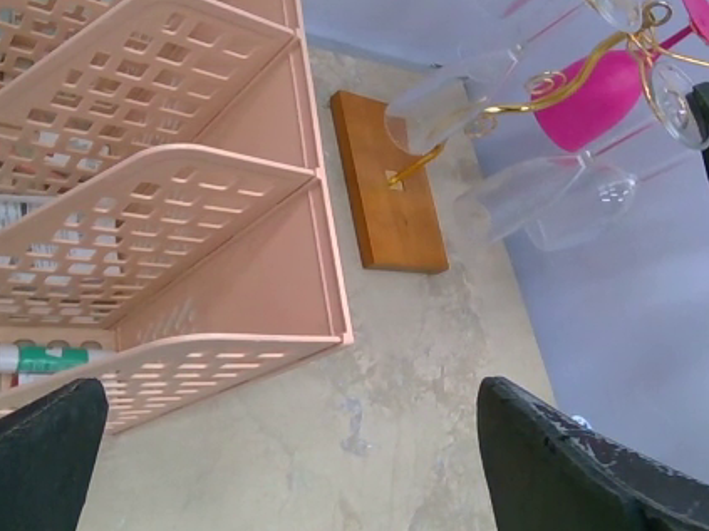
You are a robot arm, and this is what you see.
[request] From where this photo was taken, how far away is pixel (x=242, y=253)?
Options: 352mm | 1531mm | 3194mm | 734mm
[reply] 352mm
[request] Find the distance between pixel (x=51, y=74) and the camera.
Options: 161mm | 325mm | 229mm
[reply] 325mm
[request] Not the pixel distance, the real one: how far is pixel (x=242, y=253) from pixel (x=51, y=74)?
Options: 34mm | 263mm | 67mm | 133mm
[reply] 133mm
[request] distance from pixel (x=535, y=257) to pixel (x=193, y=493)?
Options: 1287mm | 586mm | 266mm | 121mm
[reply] 586mm
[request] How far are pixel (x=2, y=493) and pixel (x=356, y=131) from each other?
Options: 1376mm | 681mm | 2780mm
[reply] 681mm
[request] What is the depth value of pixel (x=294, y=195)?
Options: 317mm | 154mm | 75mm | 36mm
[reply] 317mm
